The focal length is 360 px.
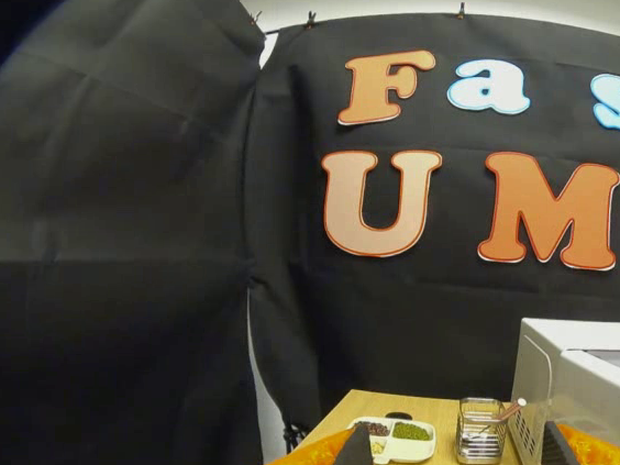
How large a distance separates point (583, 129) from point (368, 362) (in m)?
0.967

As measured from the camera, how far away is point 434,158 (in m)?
0.866

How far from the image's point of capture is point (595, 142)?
70.5cm

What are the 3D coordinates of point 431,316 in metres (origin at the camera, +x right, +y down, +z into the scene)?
(0.301, 0.240, 0.823)

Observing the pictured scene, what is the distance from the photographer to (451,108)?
88.8 centimetres

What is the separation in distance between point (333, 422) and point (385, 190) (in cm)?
64.4

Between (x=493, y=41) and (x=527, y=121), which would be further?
(x=493, y=41)

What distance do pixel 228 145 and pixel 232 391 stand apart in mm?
754

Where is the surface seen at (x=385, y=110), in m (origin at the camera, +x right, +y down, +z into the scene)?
(0.188, -0.404, 0.955)

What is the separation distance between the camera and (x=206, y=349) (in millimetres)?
827

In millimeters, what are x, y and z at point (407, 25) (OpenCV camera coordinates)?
(242, -836, 1019)

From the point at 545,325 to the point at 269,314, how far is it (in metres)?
0.754

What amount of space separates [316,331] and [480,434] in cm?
61.7

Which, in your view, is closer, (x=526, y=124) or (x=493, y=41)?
(x=526, y=124)

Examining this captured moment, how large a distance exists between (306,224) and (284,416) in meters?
0.679

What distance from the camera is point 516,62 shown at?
0.851m

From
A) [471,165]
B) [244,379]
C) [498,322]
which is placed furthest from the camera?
[244,379]

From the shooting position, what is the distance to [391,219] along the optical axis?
890 mm

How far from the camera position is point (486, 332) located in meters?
0.758

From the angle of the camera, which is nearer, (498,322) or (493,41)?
(498,322)

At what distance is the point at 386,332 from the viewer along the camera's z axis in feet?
2.849

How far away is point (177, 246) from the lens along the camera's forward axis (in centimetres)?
79.0

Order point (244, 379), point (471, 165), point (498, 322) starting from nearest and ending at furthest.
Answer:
point (498, 322)
point (471, 165)
point (244, 379)
